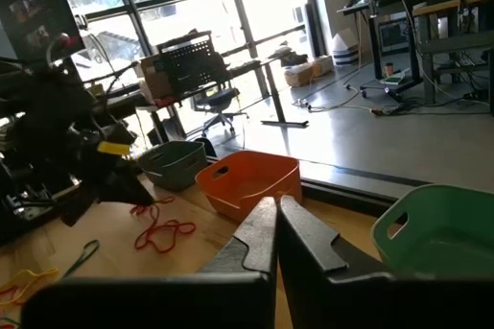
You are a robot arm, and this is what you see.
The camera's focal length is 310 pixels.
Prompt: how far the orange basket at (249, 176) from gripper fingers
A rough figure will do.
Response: roughly 16 in

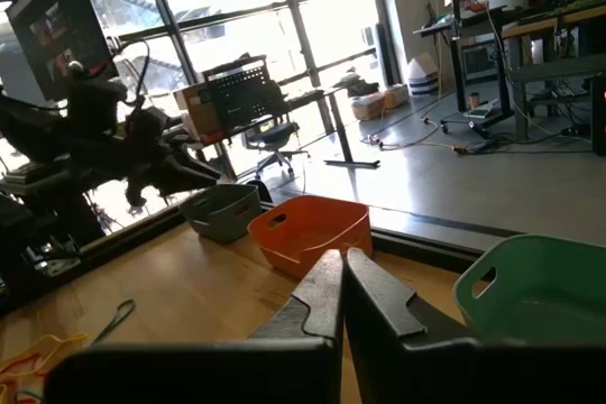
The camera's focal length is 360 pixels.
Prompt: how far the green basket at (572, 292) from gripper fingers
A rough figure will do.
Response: roughly 10 in

